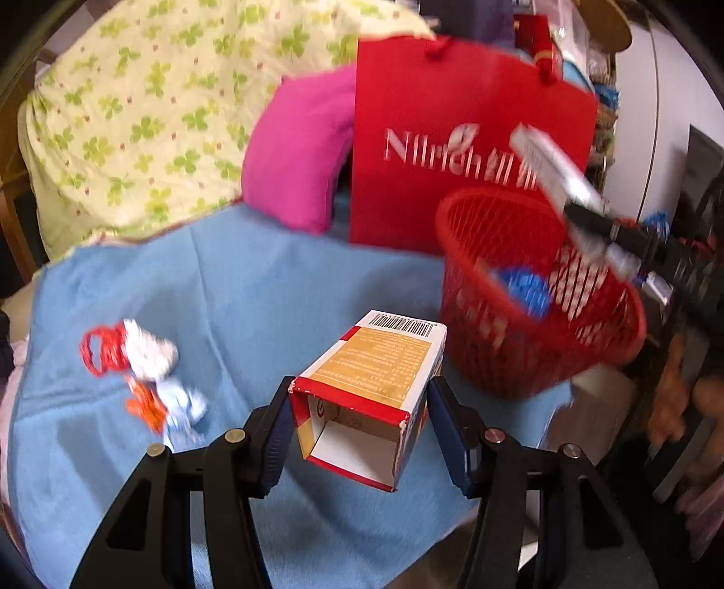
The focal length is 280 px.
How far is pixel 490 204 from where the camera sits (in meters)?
0.26

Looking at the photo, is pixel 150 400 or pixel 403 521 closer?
pixel 403 521

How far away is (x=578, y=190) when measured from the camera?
123 mm

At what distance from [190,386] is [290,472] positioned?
146 millimetres

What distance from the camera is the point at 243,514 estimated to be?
0.05 meters

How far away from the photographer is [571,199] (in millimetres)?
126

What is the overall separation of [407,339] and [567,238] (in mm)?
268

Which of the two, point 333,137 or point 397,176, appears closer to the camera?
point 397,176

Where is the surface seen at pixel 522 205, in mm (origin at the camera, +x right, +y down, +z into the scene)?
(184, -115, 255)

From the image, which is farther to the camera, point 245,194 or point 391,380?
point 245,194

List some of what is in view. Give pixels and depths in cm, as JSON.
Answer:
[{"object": "open-ended carton", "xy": [367, 394], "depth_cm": 9.4}, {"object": "blue cloth", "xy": [272, 294], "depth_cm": 36.0}]

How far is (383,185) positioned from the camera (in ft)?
1.06

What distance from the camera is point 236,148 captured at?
2.551ft

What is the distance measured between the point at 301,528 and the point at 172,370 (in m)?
0.22

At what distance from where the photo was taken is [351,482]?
0.19m

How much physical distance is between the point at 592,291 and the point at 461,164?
210mm

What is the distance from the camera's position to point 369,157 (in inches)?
12.03

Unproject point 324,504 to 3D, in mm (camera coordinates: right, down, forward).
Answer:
(-27, 153, 175)
